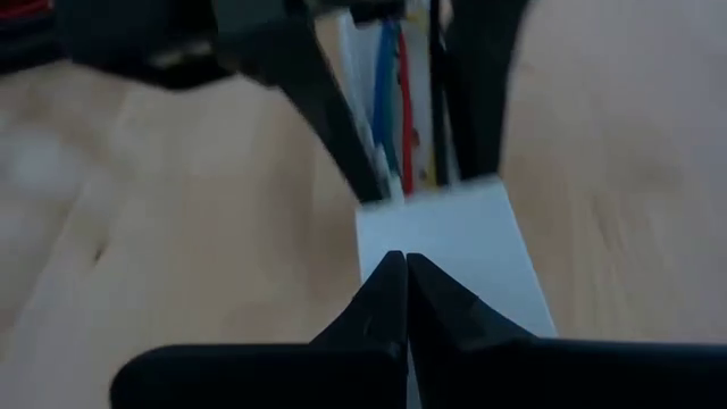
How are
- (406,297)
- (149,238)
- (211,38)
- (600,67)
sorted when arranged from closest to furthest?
1. (406,297)
2. (211,38)
3. (600,67)
4. (149,238)

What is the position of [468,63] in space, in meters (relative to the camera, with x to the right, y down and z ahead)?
(0.031, -0.043, 0.112)

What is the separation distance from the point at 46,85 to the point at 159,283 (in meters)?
0.212

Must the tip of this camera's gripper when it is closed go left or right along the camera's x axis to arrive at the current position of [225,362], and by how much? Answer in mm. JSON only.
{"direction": "left", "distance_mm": 24}

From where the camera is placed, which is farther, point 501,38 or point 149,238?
point 149,238

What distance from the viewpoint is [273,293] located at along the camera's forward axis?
0.149 meters

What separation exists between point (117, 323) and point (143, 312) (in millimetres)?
13

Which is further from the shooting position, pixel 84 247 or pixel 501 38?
pixel 84 247

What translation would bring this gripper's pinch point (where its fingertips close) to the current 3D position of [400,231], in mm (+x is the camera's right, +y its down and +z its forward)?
(0, -10, 8)

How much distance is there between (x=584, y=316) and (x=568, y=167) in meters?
0.056

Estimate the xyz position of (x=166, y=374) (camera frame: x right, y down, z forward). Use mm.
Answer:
(-19, 16, 36)

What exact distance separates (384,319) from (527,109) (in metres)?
0.128

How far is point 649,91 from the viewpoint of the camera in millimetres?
147

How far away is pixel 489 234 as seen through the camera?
0.112 metres

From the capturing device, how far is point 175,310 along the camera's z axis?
0.157 meters

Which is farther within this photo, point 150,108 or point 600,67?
point 150,108

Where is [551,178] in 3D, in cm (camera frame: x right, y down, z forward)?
(7.1, -1.0, 14.1)

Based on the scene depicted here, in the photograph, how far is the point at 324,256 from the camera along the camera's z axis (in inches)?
5.94

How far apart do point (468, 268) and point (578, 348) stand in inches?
2.88

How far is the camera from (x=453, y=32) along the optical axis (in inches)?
4.47

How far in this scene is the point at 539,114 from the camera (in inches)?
6.10

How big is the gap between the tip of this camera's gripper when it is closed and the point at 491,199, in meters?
0.036

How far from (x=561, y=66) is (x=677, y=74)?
42 mm

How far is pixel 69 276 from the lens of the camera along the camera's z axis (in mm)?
180

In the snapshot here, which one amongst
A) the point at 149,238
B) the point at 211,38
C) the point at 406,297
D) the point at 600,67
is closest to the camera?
the point at 406,297

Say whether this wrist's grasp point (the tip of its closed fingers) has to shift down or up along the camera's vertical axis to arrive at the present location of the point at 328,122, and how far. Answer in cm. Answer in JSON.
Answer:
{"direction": "up", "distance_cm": 4.3}

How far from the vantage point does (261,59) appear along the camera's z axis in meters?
0.101
